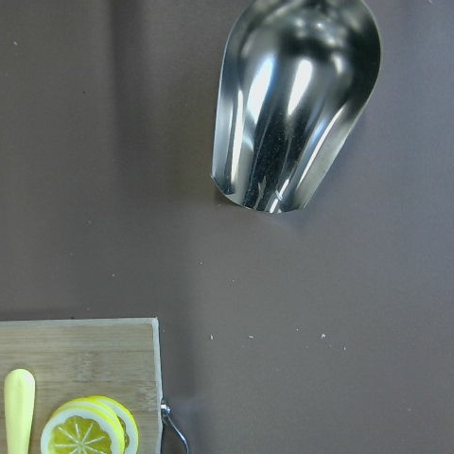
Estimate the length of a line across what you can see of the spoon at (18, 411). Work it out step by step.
Actual size: about 2.0 cm
Edges: (5, 411), (32, 411)
Size in pixels = 32 - 5 = 27 px
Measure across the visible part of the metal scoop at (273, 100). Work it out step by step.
Actual size: about 9.1 cm
Edges: (218, 94), (360, 111)
Size in pixels = sqrt((360 - 218)^2 + (111 - 94)^2) = 143 px
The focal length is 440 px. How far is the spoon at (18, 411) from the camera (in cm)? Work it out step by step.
Depth = focal length * actual size / size in pixels = 440 * 2.0 / 27 = 32.6 cm
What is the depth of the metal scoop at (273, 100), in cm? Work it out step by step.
Depth = focal length * actual size / size in pixels = 440 * 9.1 / 143 = 28.0 cm
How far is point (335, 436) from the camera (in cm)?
32.2
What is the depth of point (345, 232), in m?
0.316
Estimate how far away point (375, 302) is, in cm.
31.6
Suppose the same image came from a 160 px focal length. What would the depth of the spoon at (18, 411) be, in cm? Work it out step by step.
Depth = focal length * actual size / size in pixels = 160 * 2.0 / 27 = 11.9 cm
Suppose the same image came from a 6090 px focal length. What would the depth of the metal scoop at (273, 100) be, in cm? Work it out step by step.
Depth = focal length * actual size / size in pixels = 6090 * 9.1 / 143 = 387.5 cm
